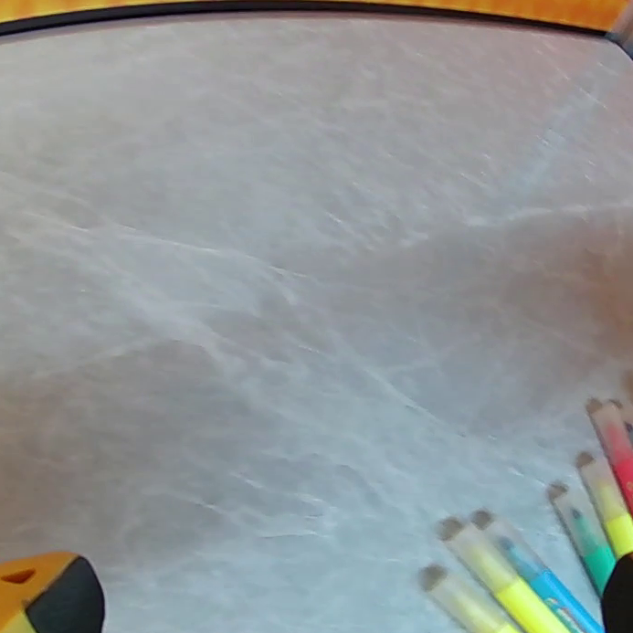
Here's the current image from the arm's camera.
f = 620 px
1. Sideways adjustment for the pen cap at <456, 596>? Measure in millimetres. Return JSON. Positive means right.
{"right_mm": 62}
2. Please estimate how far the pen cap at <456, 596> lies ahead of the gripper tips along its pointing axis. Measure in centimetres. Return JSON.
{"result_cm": 9.2}
